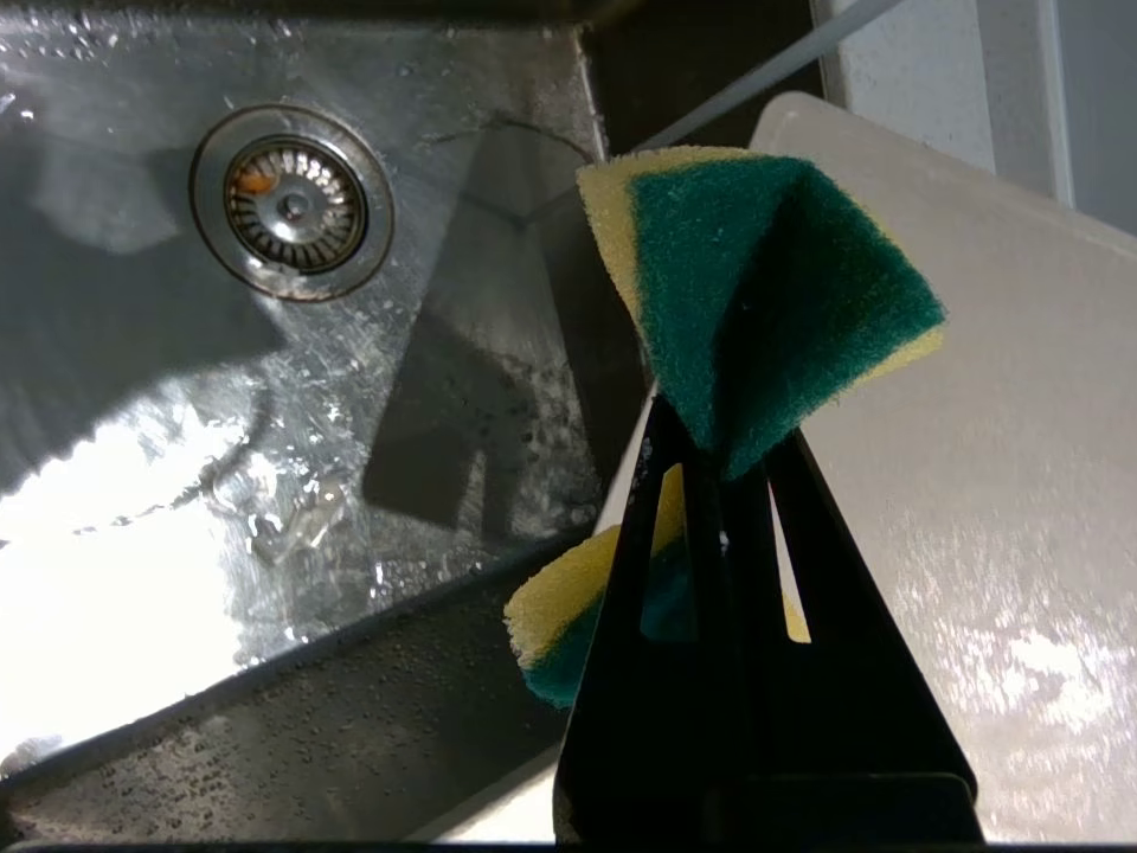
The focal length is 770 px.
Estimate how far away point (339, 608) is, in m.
0.47
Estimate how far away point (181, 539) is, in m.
0.43
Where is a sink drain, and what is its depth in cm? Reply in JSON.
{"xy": [288, 185], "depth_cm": 47.8}
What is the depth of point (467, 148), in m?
0.55
